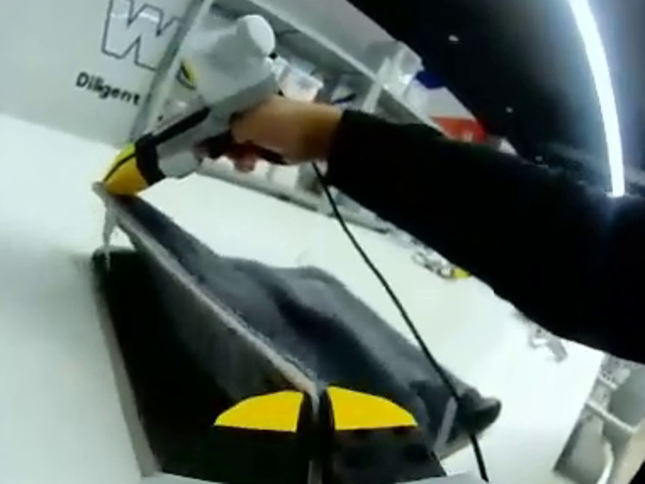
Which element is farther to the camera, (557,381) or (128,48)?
(128,48)

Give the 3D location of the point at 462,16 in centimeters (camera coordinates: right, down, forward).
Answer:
(128.7, -202.2, 261.0)

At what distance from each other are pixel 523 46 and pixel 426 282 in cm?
293.7

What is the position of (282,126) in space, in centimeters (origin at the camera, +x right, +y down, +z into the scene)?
(-3.5, -10.3, 30.9)

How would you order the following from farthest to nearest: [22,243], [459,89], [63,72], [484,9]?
[459,89], [484,9], [63,72], [22,243]

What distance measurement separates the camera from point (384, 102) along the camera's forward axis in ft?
10.320

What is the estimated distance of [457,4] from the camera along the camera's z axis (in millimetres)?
2479

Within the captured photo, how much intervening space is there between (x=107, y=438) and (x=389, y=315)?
484 mm

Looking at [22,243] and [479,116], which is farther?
[479,116]

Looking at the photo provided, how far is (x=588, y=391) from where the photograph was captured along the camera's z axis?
57.8 centimetres

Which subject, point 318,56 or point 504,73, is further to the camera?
point 504,73

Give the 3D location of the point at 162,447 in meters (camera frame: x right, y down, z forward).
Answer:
(-0.084, 0.110, 0.155)

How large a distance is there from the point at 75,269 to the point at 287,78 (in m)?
2.258

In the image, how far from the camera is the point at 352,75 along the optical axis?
2.861m

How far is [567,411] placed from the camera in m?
0.430

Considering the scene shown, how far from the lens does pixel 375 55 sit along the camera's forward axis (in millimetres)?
2906

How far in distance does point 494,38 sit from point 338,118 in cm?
339.6

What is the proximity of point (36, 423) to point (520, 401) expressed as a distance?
0.527 metres

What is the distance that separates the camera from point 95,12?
1.773 m

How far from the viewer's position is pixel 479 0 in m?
2.293

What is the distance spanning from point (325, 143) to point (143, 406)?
0.265 metres

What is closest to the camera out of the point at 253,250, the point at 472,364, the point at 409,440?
the point at 409,440

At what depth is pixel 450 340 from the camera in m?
0.570
